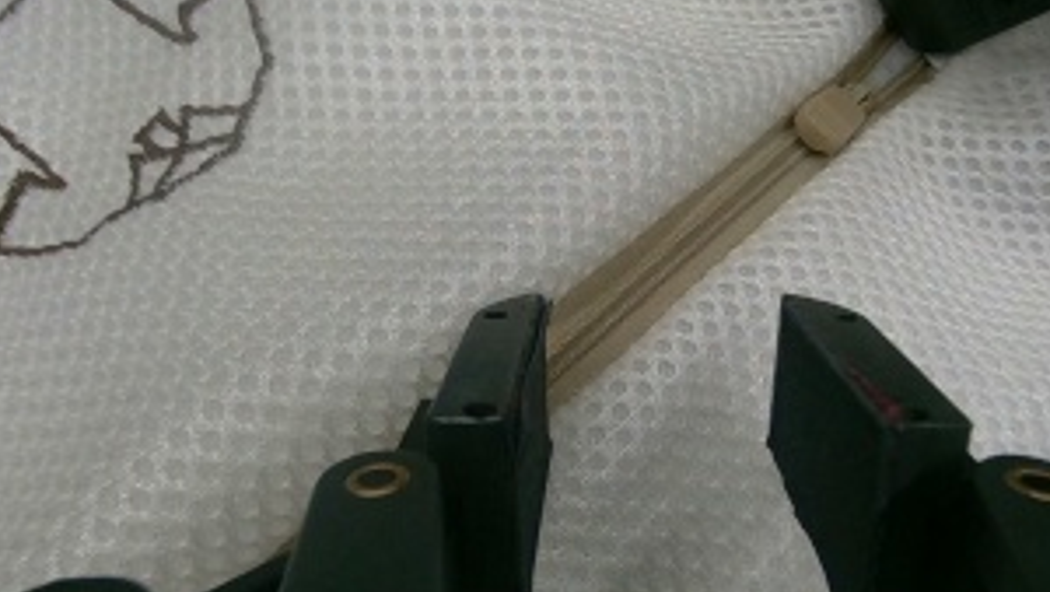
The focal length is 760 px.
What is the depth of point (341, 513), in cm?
6.7
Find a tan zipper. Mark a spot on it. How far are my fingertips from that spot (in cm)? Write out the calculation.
Where the fingertips would meet: at (653, 373), depth ≈ 11.4 cm
Tan zipper: at (687, 232), depth ≈ 14.5 cm
Ahead = object depth - fingertip depth = 14.5 - 11.4 = 3.1 cm
Right of the fingertips ≈ 0.9 cm
Down from the fingertips ≈ -2.5 cm
Straight-line distance = √(ahead² + right² + down²) = √(3.1² + 0.9² + (-2.5)²) = 4.1 cm
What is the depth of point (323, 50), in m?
0.150
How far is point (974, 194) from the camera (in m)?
0.156
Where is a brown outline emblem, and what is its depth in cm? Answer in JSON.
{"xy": [110, 96], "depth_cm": 15.3}
